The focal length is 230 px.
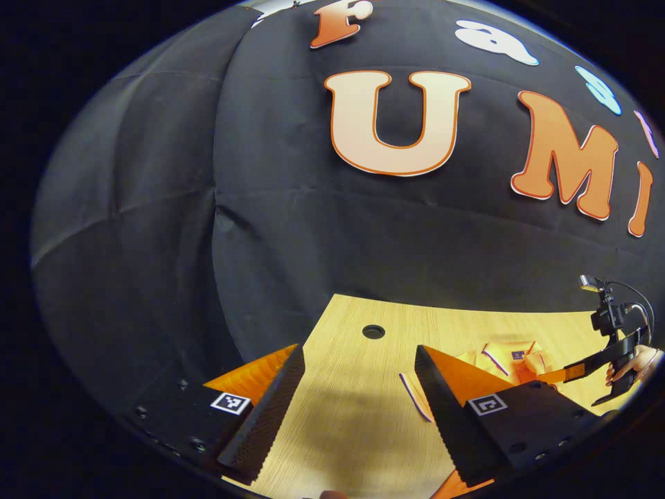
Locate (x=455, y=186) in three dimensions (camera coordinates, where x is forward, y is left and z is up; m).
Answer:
(0.416, -0.266, 0.161)

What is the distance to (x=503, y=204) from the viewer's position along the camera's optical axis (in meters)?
0.384

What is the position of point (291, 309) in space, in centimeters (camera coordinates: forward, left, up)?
(64.9, 13.0, -20.6)

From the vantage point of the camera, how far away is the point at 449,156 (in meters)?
0.387

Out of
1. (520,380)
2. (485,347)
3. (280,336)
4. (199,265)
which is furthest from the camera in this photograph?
(280,336)

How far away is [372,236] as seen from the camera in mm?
555

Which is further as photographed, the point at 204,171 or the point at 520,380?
the point at 204,171

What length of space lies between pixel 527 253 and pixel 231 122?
0.854m

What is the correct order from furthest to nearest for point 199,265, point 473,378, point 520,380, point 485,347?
point 199,265, point 485,347, point 520,380, point 473,378

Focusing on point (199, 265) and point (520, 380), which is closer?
point (520, 380)

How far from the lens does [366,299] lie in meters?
0.650

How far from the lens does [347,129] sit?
0.444m

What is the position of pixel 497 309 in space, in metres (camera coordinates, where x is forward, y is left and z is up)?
(0.521, -0.505, -0.211)

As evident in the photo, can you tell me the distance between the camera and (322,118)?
458 millimetres

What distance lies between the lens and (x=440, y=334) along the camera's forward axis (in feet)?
1.571

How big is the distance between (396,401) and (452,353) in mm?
201

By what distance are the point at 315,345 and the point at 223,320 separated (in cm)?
30.9

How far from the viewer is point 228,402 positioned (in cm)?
6.5

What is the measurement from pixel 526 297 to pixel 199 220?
3.117ft

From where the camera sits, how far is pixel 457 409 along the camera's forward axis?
60 mm

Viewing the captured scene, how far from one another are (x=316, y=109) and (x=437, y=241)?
484 millimetres

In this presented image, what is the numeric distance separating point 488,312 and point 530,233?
0.311 meters

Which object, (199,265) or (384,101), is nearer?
(384,101)
